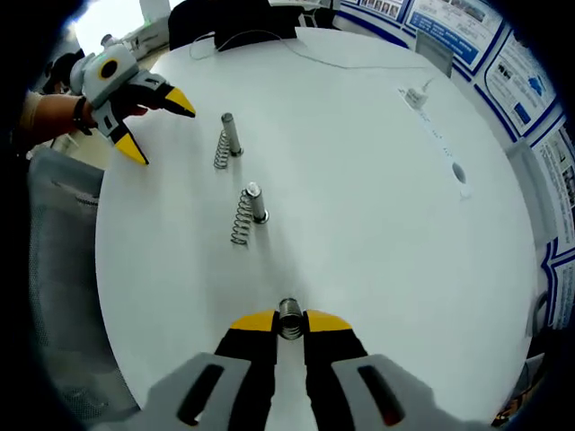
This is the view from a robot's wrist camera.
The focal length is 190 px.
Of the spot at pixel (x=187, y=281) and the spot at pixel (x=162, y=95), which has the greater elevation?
the spot at pixel (x=162, y=95)
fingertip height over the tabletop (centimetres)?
approximately 3.8 centimetres
